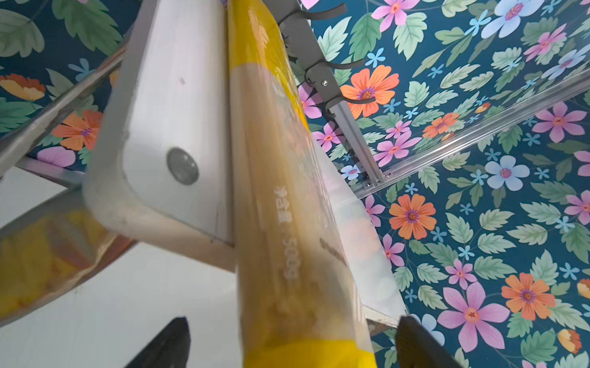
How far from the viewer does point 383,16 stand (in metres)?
0.348

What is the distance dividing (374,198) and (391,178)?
0.264ft

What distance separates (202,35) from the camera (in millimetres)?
141

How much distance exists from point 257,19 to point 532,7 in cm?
47.6

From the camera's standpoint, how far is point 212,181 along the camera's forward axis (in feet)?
0.319

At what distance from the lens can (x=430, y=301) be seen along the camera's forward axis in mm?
670

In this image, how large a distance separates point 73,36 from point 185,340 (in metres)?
0.334

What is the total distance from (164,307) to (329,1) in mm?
441

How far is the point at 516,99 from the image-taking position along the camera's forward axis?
63.3 centimetres

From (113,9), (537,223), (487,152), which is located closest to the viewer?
(113,9)

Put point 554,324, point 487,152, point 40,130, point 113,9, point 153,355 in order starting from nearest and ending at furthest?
point 153,355
point 40,130
point 113,9
point 554,324
point 487,152

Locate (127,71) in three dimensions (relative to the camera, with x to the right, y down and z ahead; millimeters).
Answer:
(-59, -37, 94)

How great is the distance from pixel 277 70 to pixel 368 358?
0.445ft

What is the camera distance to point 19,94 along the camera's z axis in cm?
31.1

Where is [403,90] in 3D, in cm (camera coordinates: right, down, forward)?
(20.1, -16.3, 48.8)

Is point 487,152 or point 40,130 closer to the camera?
point 40,130

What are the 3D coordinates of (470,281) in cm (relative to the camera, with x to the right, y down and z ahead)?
(42.4, 22.1, 63.8)

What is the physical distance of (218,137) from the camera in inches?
4.43

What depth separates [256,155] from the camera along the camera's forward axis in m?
0.104

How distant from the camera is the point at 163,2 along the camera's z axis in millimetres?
124

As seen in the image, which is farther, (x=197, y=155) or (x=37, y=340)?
(x=37, y=340)

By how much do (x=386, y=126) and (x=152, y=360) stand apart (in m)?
0.578

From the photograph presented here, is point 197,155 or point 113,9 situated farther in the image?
point 113,9
